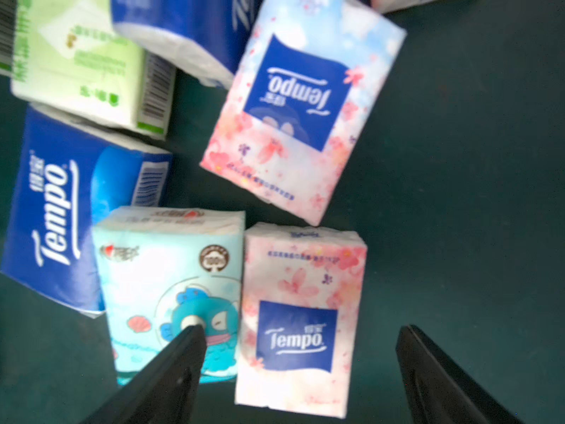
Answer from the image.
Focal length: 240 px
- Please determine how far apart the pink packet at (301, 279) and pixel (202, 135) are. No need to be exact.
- 9 centimetres
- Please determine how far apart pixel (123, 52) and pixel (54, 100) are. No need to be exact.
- 3 centimetres
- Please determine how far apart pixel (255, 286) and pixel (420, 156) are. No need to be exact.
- 10 centimetres
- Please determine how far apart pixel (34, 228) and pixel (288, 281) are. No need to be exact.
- 11 centimetres
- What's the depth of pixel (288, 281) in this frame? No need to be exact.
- 10 centimetres
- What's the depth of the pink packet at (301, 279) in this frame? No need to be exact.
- 10 centimetres
